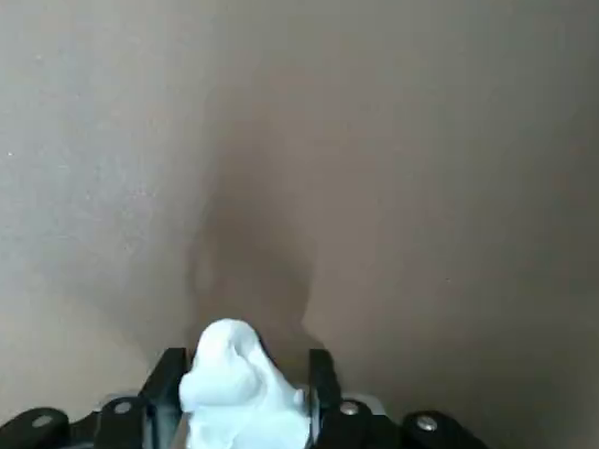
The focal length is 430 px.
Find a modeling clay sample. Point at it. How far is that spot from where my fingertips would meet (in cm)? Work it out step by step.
Where the fingertips would meet: pixel (249, 370), depth ≈ 15.6 cm
Modeling clay sample: pixel (240, 402), depth ≈ 13.2 cm
Ahead = object depth - fingertip depth = 13.2 - 15.6 = -2.4 cm
Right of the fingertips ≈ -0.1 cm
Down from the fingertips ≈ 0.2 cm
Total distance = √(ahead² + right² + down²) = √((-2.4)² + (-0.1)² + 0.2²) = 2.4 cm
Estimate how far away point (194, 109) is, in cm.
13.1
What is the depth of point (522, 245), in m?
0.13
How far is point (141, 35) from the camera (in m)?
0.13
